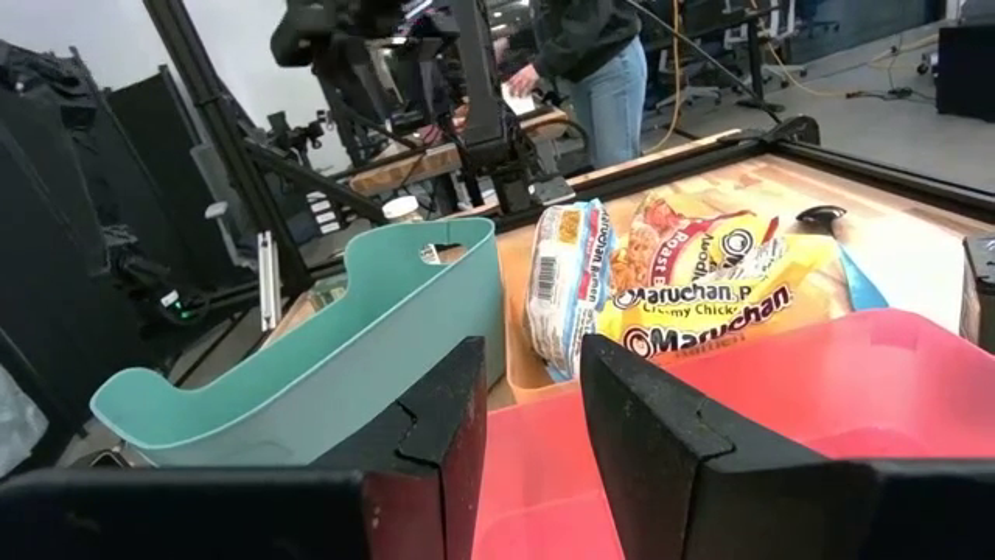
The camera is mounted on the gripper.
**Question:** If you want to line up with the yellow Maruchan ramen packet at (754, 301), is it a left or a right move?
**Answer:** Right.

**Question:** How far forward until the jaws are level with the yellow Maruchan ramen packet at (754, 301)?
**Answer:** About 14.6 centimeters.

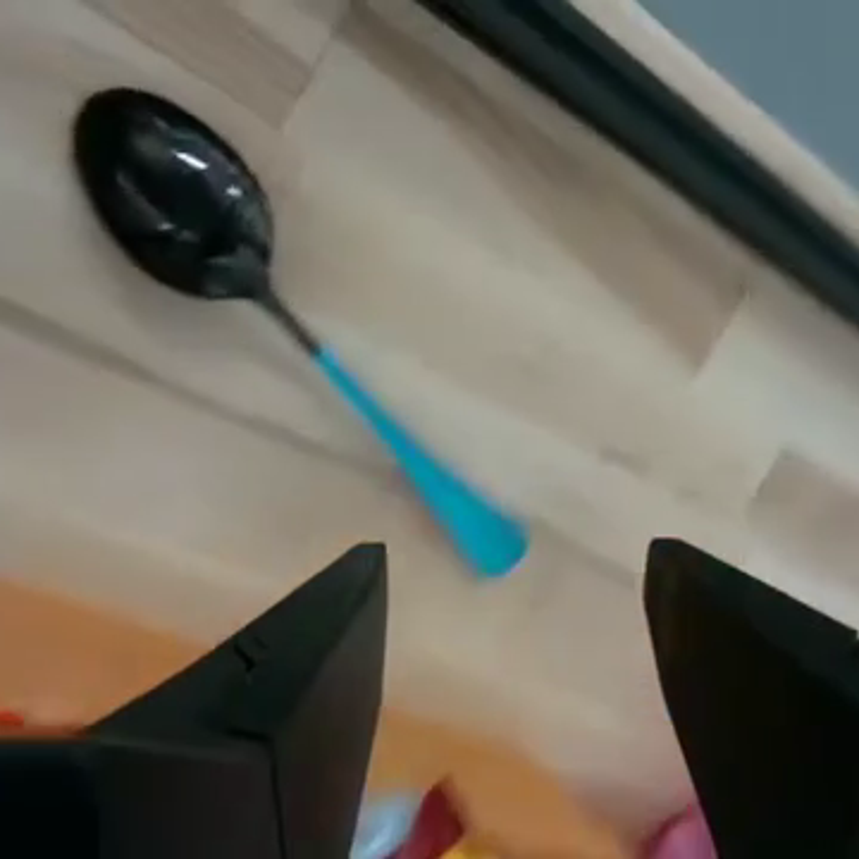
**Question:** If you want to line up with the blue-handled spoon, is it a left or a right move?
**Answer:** Left.

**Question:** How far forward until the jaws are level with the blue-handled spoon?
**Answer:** About 13.2 centimeters.

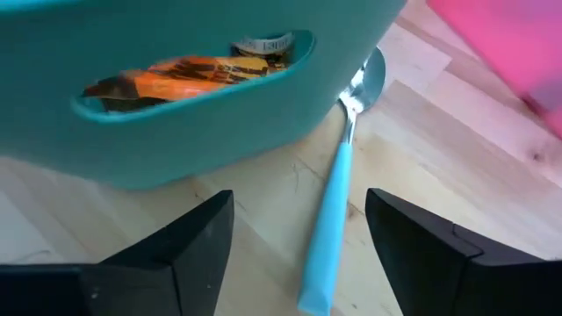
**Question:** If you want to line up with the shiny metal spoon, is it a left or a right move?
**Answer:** Right.

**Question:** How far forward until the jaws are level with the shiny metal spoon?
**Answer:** About 8.6 centimeters.

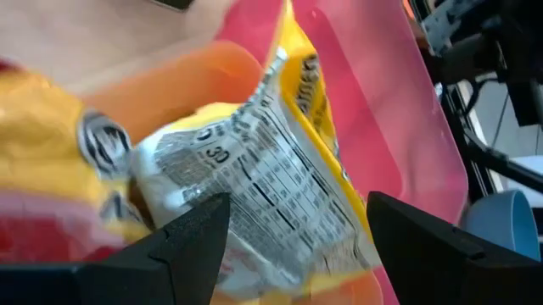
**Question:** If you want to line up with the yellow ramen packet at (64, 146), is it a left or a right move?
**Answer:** Left.

